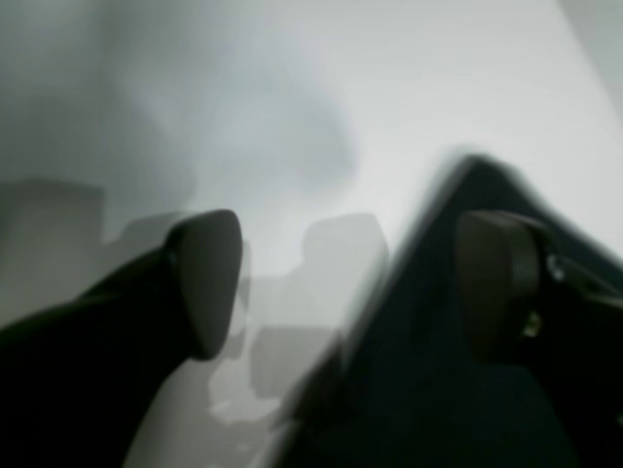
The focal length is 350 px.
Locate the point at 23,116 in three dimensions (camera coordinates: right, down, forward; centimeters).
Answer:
(-11.7, -4.8, 15.8)

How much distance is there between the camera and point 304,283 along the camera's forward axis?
0.159 m

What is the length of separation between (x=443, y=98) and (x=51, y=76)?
173 millimetres

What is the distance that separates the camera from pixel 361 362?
0.158 m

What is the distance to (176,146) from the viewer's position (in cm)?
16.0

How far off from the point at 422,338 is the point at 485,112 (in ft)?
0.382

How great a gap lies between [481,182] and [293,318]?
0.366 ft

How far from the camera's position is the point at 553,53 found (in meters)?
0.173

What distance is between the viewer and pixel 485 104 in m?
0.169

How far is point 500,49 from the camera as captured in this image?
0.563 feet

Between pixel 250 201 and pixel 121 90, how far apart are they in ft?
0.234

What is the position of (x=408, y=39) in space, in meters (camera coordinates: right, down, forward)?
(0.048, -0.095, 0.170)

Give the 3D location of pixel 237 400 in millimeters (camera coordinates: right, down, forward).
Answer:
(-31, 71, 155)

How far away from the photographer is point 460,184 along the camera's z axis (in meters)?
0.165

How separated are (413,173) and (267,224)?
0.237 feet

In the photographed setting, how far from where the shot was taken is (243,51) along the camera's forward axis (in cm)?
16.5

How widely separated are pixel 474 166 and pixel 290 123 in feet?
0.298

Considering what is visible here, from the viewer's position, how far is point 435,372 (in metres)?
0.158
